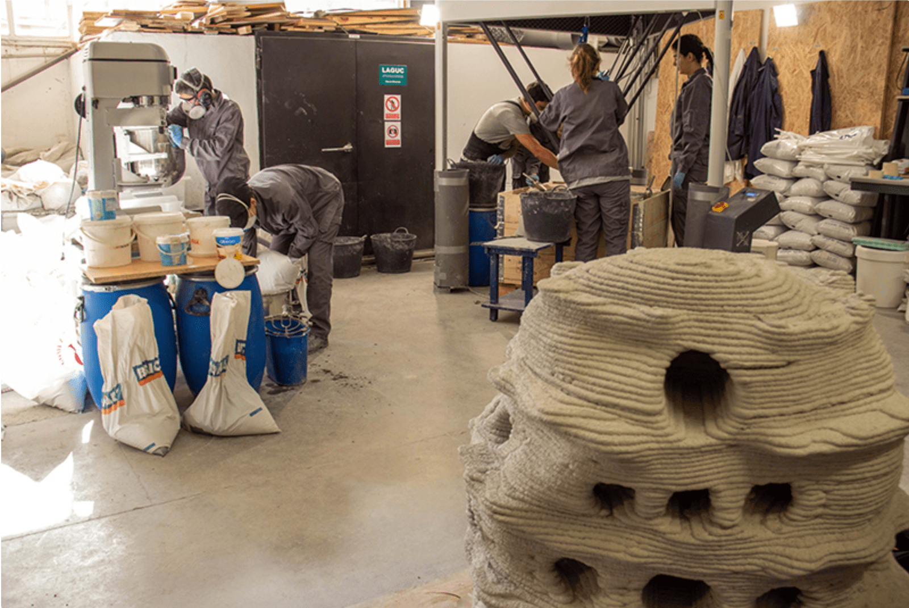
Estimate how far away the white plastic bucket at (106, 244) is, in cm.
384.6
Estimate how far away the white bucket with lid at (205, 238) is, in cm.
407.0
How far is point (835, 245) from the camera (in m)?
6.914
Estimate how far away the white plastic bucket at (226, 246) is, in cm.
398.4
